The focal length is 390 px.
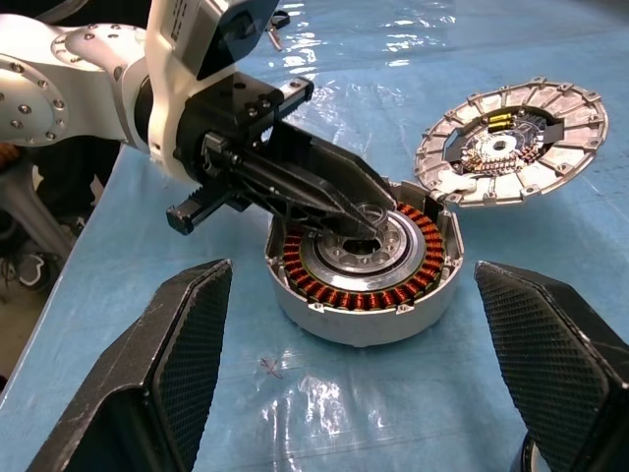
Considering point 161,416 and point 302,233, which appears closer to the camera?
point 161,416

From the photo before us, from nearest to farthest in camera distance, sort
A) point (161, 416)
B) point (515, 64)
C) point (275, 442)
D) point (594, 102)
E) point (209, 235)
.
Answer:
point (161, 416)
point (275, 442)
point (594, 102)
point (209, 235)
point (515, 64)

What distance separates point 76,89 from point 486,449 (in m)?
0.239

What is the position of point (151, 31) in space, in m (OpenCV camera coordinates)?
(-0.062, -0.081, 0.151)

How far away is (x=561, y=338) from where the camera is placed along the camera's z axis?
68 millimetres

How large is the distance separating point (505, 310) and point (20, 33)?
24.2cm

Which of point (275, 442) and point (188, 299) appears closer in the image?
point (188, 299)

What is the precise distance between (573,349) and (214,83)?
0.166 m

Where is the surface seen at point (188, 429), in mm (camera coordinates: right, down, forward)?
(-22, 34, 69)

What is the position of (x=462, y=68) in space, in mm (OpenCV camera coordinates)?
(148, -164, 371)

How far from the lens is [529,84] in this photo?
210mm

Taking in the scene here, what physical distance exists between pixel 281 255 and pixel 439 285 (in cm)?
7.1

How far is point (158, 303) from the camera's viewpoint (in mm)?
74

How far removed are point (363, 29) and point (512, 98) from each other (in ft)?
1.069

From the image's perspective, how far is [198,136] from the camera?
16.9cm

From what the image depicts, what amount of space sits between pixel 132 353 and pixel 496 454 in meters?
0.133

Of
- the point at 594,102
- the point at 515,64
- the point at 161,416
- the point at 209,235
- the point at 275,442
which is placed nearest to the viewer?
the point at 161,416

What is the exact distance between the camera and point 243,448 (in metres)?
0.146

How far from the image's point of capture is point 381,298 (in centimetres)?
15.8

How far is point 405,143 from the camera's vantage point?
284 millimetres

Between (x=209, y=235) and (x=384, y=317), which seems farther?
(x=209, y=235)

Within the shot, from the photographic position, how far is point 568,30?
41.8 centimetres

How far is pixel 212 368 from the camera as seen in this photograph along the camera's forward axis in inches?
3.30
